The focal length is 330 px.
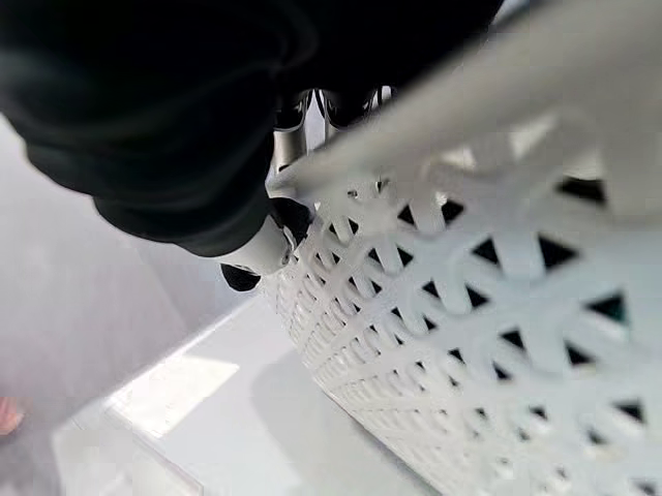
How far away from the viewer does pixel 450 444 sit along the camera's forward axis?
0.11 metres

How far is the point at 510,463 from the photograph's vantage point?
0.294ft

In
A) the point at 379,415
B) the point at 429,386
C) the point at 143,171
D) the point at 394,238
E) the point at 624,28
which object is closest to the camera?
the point at 624,28

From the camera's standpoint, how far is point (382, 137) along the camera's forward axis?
70 millimetres

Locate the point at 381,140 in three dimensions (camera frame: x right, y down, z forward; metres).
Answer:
(0.014, -0.027, 0.071)

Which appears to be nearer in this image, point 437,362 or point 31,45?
point 31,45

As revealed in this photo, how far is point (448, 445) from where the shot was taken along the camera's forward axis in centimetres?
11.4

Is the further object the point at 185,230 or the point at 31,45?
the point at 185,230

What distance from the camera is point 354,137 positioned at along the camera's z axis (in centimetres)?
7.7

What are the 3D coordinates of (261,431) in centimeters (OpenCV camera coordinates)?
(-4.1, 12.6, 24.5)

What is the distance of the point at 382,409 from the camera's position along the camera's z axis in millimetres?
150

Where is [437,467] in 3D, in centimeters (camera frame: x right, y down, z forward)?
(5.0, 8.4, 13.5)

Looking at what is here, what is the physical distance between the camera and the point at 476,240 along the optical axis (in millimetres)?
59

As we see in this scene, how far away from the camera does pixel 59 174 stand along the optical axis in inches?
2.44

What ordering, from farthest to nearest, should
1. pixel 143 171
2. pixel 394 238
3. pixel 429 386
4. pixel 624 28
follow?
pixel 429 386
pixel 394 238
pixel 143 171
pixel 624 28

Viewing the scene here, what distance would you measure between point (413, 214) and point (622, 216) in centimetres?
3.5

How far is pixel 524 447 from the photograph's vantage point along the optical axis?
8.0cm

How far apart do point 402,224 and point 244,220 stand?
39 mm

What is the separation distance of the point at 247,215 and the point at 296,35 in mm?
40

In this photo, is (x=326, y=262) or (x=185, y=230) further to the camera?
(x=326, y=262)

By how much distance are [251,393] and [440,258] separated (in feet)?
0.86

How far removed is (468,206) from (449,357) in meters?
0.04
